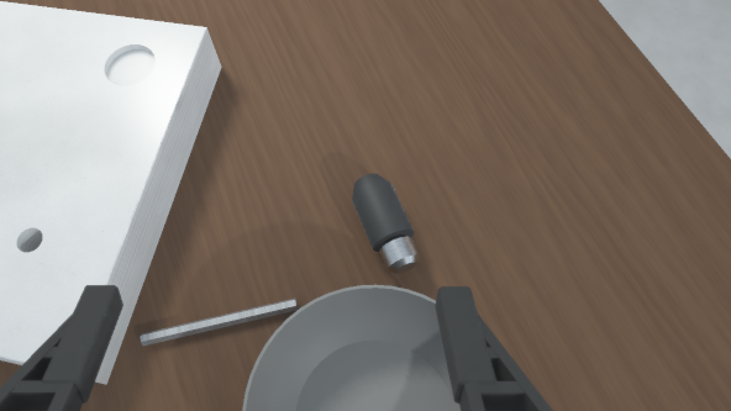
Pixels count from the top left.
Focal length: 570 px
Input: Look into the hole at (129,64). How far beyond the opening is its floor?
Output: ~0.4 cm
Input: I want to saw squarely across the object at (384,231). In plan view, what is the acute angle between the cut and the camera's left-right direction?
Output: ~21°
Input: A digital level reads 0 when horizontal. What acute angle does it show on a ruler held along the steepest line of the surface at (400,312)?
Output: ~61°
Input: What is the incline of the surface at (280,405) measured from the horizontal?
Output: ~47°
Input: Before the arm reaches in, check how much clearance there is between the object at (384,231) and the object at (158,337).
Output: ~4.2 cm
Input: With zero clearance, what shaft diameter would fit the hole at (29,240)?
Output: ~1.1 cm
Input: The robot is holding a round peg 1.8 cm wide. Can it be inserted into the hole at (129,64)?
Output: Yes
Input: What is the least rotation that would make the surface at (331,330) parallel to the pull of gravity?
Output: ~40°
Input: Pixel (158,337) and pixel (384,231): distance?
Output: ~11.1 cm
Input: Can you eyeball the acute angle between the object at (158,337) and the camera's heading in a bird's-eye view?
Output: ~77°
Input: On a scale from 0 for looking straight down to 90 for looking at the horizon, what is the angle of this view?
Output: ~25°
